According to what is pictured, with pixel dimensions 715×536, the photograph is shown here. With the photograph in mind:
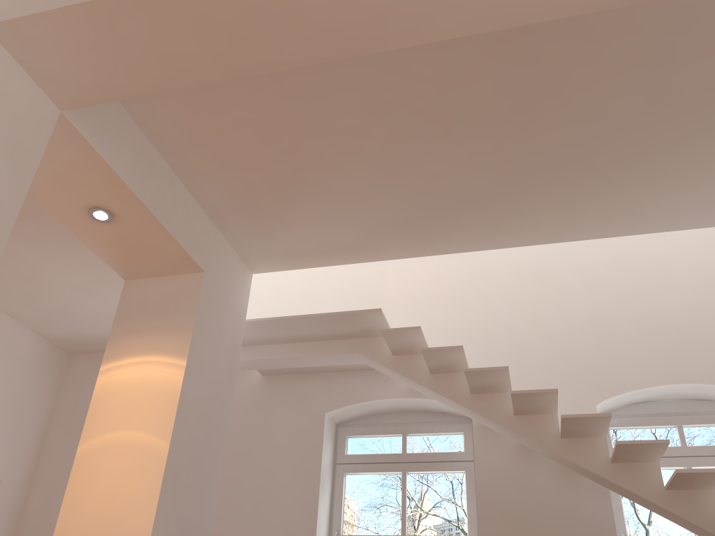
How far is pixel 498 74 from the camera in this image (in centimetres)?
320

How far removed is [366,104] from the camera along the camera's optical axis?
3.42 metres

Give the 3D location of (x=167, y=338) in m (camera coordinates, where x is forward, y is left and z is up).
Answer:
(4.04, 1.24, -0.46)

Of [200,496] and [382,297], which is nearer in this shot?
[200,496]

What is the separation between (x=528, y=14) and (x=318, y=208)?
6.96 ft

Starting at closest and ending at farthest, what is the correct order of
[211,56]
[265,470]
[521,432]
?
[211,56] < [521,432] < [265,470]

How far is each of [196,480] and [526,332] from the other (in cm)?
306

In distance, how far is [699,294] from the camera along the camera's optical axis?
5.25 meters

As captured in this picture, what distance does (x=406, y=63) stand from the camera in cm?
316

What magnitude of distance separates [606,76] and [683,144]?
762 millimetres

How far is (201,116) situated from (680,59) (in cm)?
255

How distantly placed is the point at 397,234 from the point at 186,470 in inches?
82.9

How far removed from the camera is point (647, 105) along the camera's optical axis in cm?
333

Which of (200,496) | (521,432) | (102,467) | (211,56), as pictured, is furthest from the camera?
(521,432)

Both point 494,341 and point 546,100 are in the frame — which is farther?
point 494,341

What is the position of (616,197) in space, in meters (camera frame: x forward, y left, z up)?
(4.00, -1.67, 0.46)

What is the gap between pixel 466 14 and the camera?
2.45m

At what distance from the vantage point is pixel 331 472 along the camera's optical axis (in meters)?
5.57

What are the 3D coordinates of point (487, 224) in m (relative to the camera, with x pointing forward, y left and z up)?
(4.31, -0.90, 0.30)

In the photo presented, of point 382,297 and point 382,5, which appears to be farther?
point 382,297

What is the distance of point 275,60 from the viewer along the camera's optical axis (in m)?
2.69

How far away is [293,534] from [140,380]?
2056 millimetres

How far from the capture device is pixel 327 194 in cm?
411
